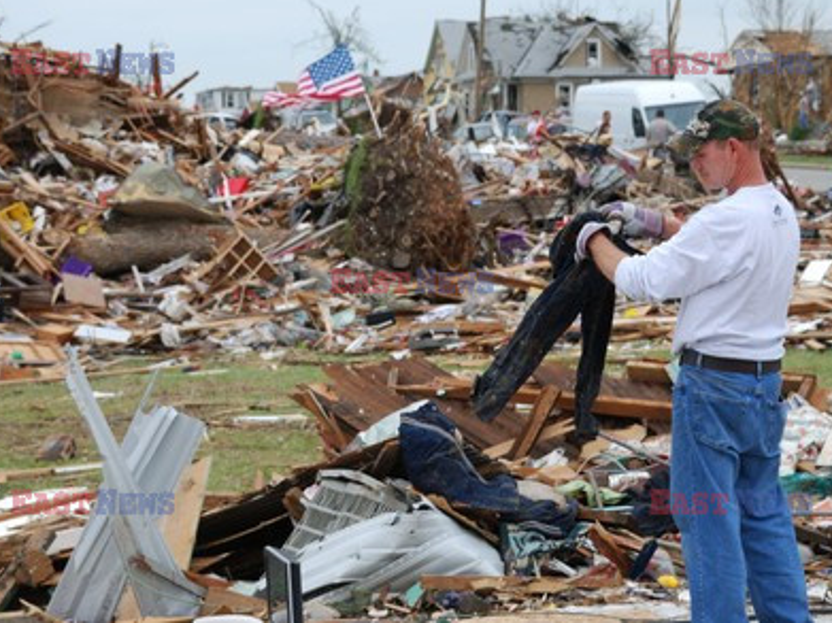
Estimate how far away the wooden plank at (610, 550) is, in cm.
632.0
